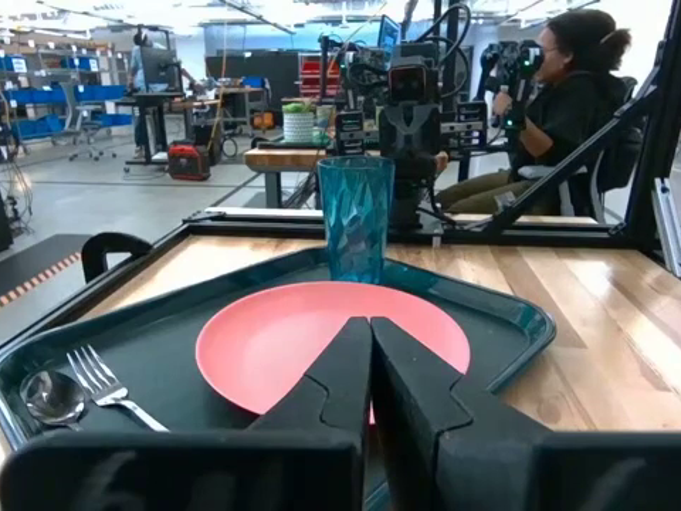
In terms of distance to the camera, between the point at (542, 280) and the point at (40, 171) the larger belongs to the point at (40, 171).
Straight-line distance, the point at (104, 61) to the point at (40, 171): 1.5 metres.
The camera sees the point at (104, 61) at a depth of 5.2 metres.
Along the camera's viewing axis, the point at (668, 27) is 0.6 metres out.
